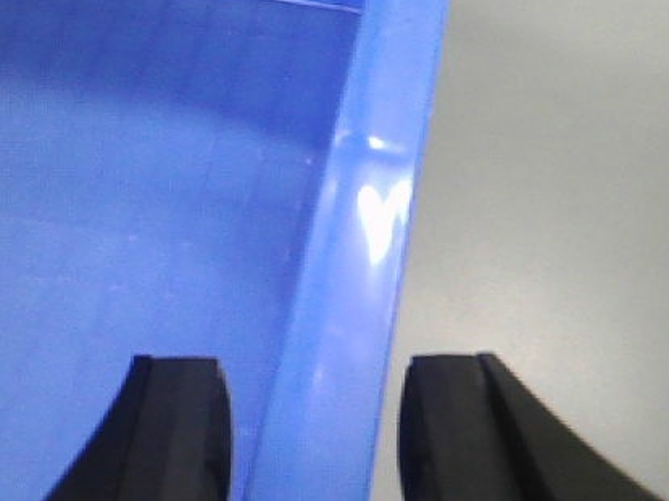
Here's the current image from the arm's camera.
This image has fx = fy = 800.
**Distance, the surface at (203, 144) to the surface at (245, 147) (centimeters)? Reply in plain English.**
The distance from the surface at (203, 144) to the surface at (245, 147) is 1.7 cm.

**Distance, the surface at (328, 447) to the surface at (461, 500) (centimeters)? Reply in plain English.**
The distance from the surface at (328, 447) to the surface at (461, 500) is 5.5 cm.

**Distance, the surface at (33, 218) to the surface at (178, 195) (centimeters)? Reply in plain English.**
The distance from the surface at (33, 218) to the surface at (178, 195) is 5.4 cm.

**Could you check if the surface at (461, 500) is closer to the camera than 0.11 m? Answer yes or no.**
Yes

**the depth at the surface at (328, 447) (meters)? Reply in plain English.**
The surface at (328, 447) appears at a camera distance of 0.140 m.

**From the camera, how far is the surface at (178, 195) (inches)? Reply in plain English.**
The estimated depth of the surface at (178, 195) from the camera is 12.2 in.

